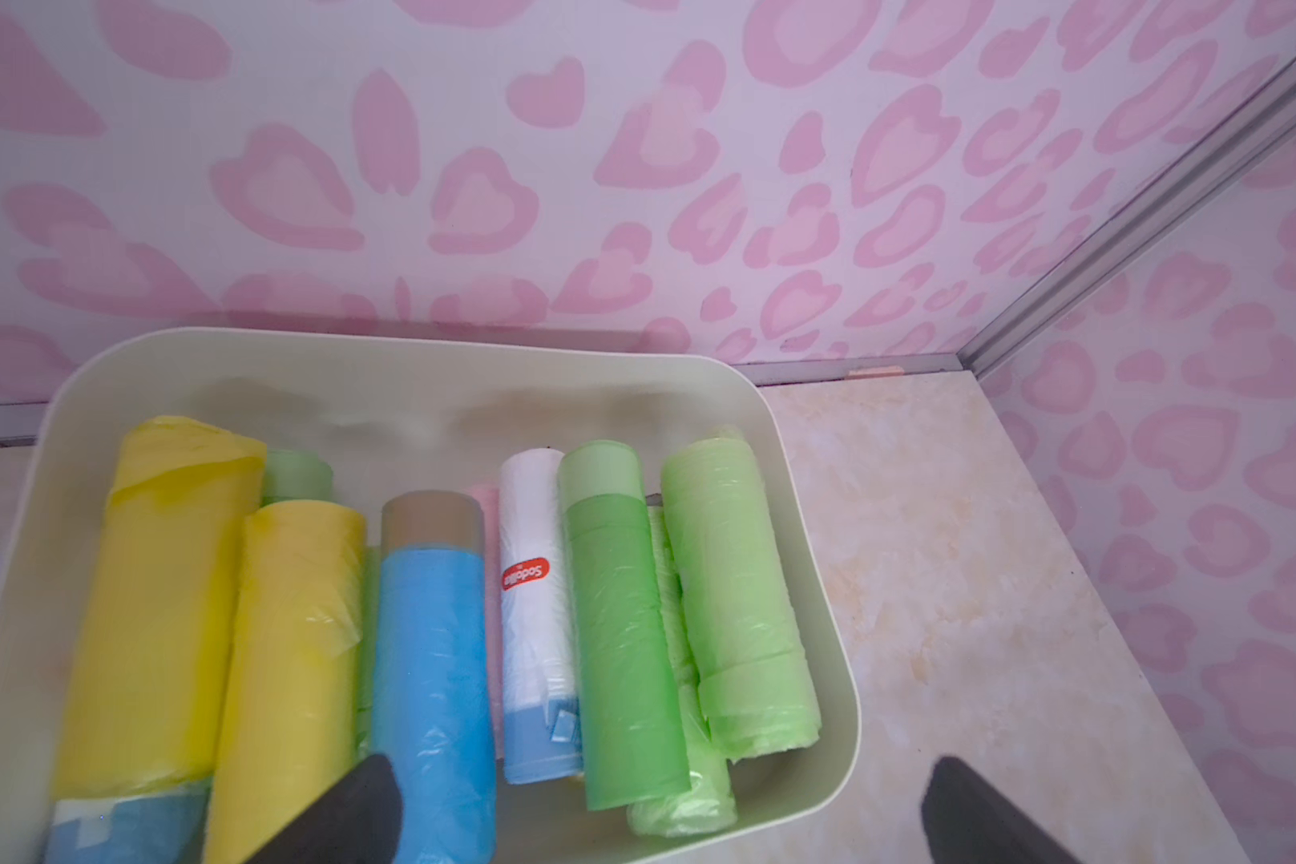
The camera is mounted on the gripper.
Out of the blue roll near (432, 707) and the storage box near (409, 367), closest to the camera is the blue roll.
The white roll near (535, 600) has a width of 3 cm.
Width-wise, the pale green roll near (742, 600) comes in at 5 cm.
